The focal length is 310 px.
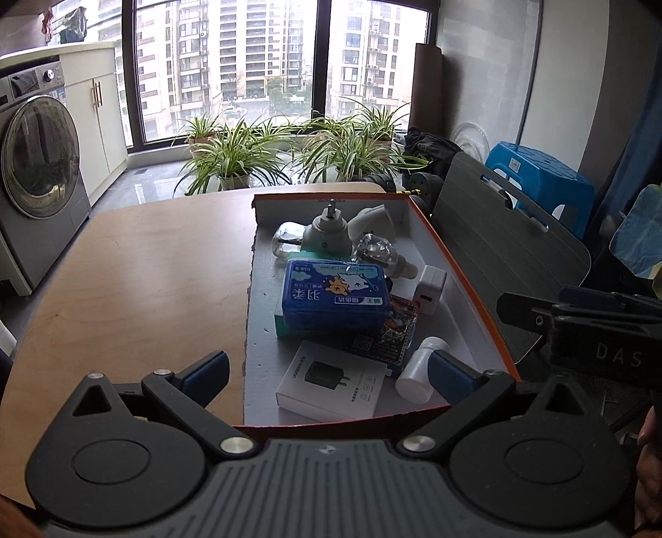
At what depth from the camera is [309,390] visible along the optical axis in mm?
220

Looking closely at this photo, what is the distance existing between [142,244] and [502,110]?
4.816 feet

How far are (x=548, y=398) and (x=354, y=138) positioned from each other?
1.190 metres

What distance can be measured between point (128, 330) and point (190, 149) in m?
1.495

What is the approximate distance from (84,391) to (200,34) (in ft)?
6.587

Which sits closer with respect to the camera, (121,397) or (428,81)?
(121,397)

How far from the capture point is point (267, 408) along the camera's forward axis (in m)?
0.233

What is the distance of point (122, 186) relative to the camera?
141.0cm

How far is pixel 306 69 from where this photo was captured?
60.19 inches

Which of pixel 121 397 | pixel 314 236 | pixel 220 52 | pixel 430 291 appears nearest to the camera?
pixel 121 397

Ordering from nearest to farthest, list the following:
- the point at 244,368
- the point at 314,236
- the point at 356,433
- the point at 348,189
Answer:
the point at 356,433
the point at 244,368
the point at 314,236
the point at 348,189

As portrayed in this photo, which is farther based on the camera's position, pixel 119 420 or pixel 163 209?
pixel 163 209

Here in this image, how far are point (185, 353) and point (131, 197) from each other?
1.457 meters

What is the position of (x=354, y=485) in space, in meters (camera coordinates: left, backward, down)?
(-0.005, -0.050, 0.038)

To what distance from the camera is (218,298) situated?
1.063 feet

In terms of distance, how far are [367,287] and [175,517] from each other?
23.0 cm

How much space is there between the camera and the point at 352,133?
1.250 metres

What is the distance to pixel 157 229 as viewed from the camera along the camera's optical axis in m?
0.425

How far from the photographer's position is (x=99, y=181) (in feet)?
4.042

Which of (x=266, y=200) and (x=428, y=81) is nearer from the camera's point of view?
(x=266, y=200)

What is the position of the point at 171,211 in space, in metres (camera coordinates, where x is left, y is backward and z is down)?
(0.270, -0.466, -0.123)

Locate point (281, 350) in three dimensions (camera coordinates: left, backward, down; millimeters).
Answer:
(44, -277, 61)

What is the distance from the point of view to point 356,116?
1590mm
